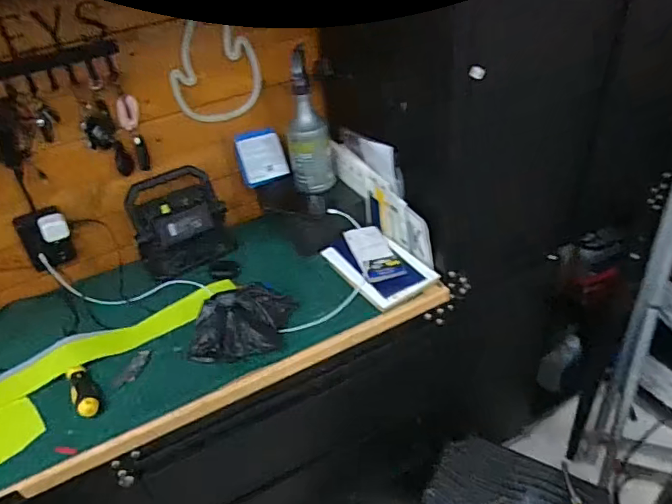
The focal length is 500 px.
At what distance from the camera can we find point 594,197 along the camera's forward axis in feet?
3.593

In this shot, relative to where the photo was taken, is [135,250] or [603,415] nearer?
[135,250]

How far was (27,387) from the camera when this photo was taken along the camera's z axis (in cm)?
89.6

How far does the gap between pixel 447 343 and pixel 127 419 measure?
75.2cm

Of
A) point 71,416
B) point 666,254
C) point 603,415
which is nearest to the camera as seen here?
point 71,416

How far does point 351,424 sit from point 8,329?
78.6 cm

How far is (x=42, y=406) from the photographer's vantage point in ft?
2.727

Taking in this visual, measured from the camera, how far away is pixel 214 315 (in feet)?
2.926

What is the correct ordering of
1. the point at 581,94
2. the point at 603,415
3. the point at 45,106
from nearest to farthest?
the point at 45,106, the point at 581,94, the point at 603,415

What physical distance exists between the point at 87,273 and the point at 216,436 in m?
0.444

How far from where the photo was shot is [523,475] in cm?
110.9

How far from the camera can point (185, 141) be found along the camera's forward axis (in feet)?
3.568

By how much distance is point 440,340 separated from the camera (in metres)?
1.240

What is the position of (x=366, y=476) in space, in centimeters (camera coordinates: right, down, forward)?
(7.6, 56.4, 125.3)

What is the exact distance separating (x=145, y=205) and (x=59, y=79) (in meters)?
0.273

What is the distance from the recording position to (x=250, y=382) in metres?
0.878

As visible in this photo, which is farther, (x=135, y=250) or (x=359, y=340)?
(x=135, y=250)

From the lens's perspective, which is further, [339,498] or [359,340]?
[339,498]

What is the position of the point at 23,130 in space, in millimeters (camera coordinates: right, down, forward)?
(-577, -225, 919)

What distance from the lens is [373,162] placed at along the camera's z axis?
1.030 meters

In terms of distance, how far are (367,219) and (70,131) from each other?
614mm

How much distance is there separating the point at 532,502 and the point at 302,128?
93.0 centimetres

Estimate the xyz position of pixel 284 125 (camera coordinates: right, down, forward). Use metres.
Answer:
(-0.118, -0.292, 1.150)
